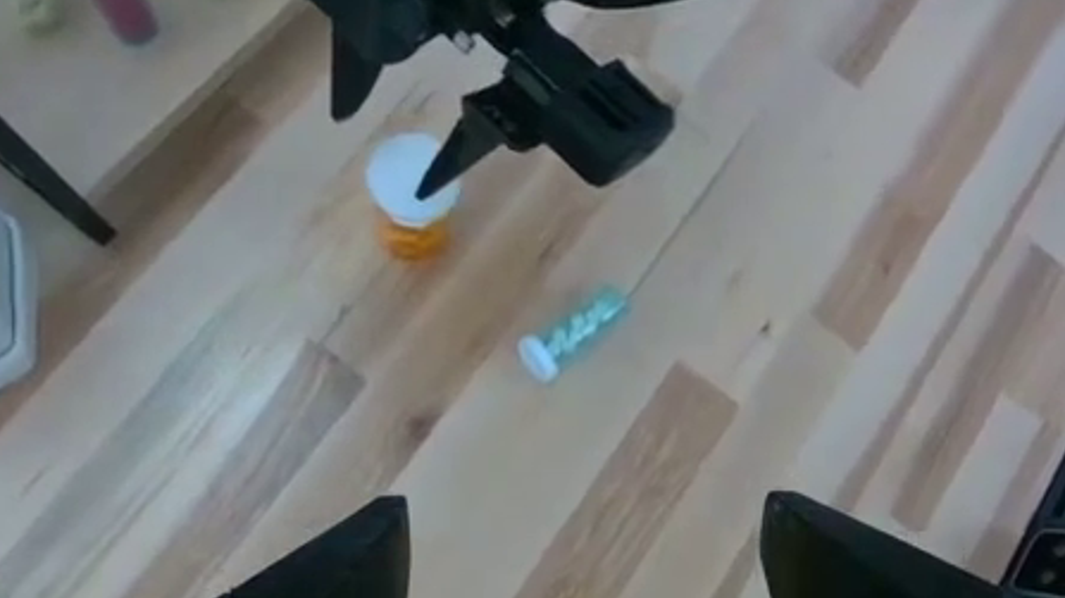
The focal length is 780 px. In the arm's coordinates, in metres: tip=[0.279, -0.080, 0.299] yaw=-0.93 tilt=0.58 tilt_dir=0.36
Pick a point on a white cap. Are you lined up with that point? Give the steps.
White cap: at (403, 153)
Spot straight below the gripper: (432, 550)
Error right in the picture ≈ -0.023 m
Error up in the picture ≈ 0.189 m
Picture right, in the arm's axes = (cos(yaw), sin(yaw)) = (cos(-0.93), sin(-0.93)) = (0.598, -0.802)
Picture up, in the arm's axes = (-sin(yaw), cos(yaw)) = (0.802, 0.598)
Move = error right × picture right + error up × picture up = -0.023 × (0.598, -0.802) + 0.189 × (0.802, 0.598) = (0.138, 0.131) m
Goal = tip + move = (0.279, -0.080) + (0.138, 0.131) = (0.417, 0.051) m
Distance to move = √(0.138² + 0.131²) = 0.190 m
Lined up (within 0.02 m)? 0.190 ≥ 0.02, so no
